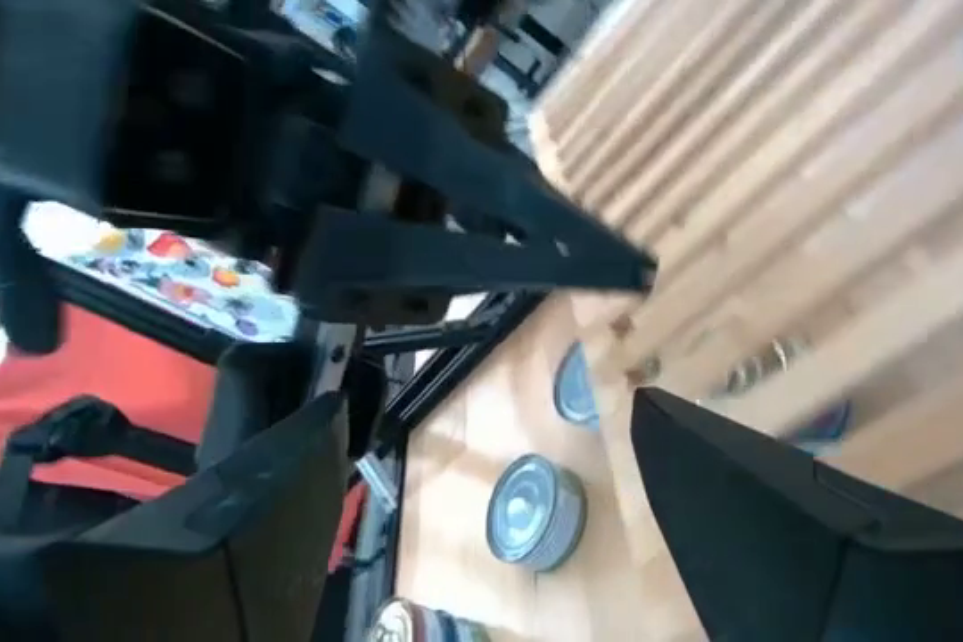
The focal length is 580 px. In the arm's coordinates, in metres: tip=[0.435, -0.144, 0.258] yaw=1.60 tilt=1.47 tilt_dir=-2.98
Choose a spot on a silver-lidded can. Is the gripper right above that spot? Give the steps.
Silver-lidded can: pixel (535, 516)
Going straight down, the gripper lands at: (784, 588)
Offset right in the image ~ -0.192 m
Offset up in the image ~ 0.228 m
Image right, in the arm's axes = (cos(yaw), sin(yaw)) = (cos(1.60), sin(1.60)) = (-0.029, 1.000)
Image up, in the arm's axes = (-sin(yaw), cos(yaw)) = (-1.000, -0.029)
Move = offset right * image right + offset up * image up = -0.192 * (-0.029, 1.000) + 0.228 * (-1.000, -0.029) = (-0.222, -0.199) m
New position = tip + move = (0.435, -0.144) + (-0.222, -0.199) = (0.213, -0.343) m
Distance to move = sqrt((-0.222)**2 + (-0.199)**2) = 0.298 m
Lined up (within 0.02 m)? 0.298 >= 0.02, so no
